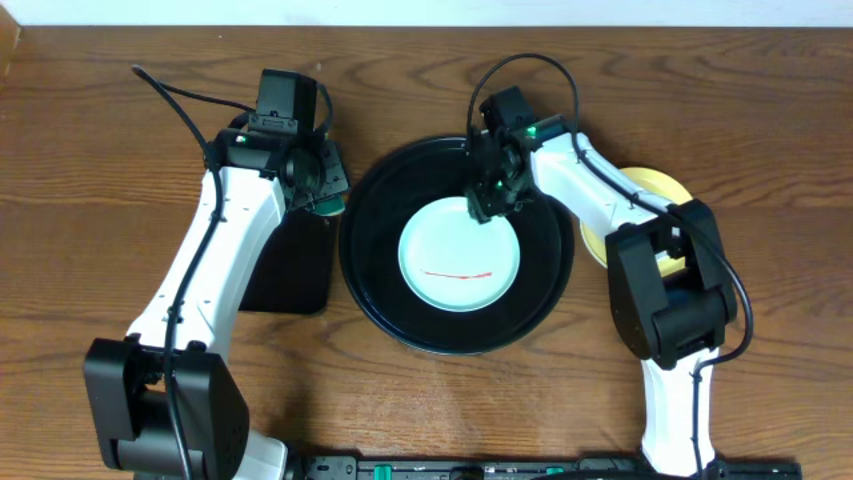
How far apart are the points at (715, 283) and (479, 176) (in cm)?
39.8
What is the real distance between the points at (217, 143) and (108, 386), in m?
0.234
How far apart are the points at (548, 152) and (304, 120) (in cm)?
26.1
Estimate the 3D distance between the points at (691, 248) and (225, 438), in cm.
42.9
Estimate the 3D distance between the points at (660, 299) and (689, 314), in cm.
3.3
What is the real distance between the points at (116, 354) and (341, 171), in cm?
36.9
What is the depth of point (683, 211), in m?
0.528
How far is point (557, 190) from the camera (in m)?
0.657
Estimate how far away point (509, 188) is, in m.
0.818
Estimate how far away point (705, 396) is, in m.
0.601
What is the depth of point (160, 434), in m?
0.447
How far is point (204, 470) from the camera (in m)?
0.449
